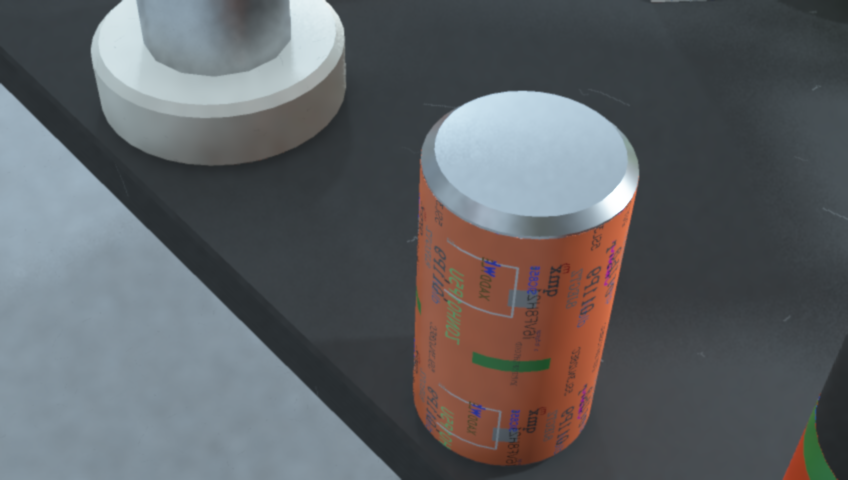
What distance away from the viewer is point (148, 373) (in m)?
1.283

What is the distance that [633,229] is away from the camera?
50.0 centimetres

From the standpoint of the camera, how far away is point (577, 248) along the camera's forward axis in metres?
0.333

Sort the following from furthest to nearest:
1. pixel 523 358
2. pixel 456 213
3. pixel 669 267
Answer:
pixel 669 267 > pixel 523 358 > pixel 456 213

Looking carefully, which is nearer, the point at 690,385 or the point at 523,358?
the point at 523,358

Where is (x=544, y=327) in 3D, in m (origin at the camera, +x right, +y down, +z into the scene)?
(0.037, 0.027, 0.355)

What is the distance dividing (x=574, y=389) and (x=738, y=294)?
0.396ft

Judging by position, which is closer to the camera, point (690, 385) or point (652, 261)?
point (690, 385)

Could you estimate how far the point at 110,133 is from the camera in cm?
53.7

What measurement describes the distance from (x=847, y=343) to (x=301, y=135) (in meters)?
0.305

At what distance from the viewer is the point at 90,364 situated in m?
1.290

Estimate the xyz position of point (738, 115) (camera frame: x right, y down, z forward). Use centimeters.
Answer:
(15.2, -6.0, 55.9)

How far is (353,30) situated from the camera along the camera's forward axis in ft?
1.971

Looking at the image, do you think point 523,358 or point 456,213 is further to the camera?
point 523,358

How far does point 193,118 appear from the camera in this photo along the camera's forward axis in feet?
1.635

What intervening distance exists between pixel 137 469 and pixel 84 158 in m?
0.707

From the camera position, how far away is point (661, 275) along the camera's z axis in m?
0.481

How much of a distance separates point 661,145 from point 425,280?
212 mm

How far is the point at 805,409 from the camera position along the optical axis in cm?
43.4

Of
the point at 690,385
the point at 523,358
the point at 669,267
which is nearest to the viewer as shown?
the point at 523,358

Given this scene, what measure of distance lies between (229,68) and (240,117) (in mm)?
26

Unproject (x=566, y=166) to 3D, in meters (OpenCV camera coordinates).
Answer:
(0.042, -0.022, 0.343)

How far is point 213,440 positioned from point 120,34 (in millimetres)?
759
